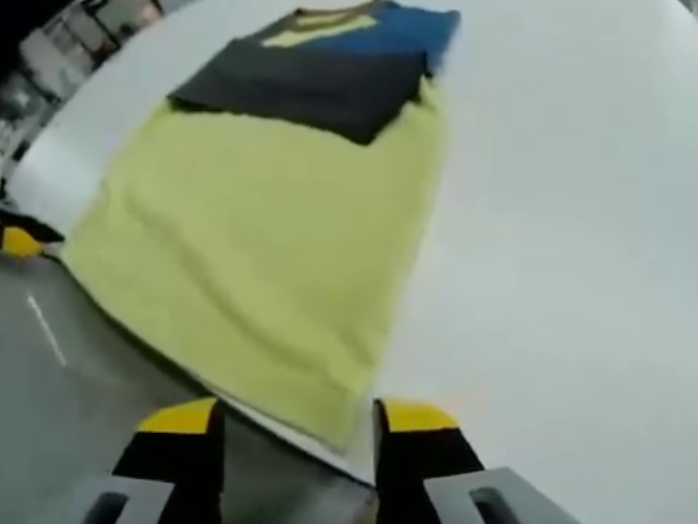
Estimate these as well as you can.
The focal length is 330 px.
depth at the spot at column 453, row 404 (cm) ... 12.1
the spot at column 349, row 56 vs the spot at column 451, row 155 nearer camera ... spot at column 451, row 155
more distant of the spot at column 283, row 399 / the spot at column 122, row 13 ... spot at column 122, row 13
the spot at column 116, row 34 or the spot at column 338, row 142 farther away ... spot at column 116, row 34
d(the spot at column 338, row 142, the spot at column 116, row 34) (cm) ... 614.8
